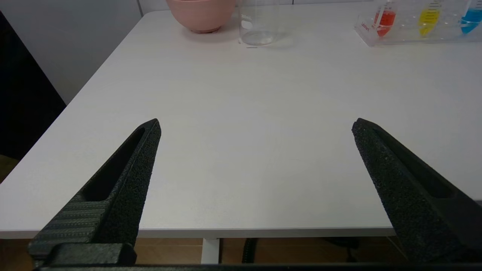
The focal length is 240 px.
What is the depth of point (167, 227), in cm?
22.2
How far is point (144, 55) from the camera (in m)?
0.458
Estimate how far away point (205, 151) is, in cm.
28.4
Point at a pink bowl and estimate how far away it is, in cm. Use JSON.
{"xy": [201, 14], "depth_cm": 46.4}
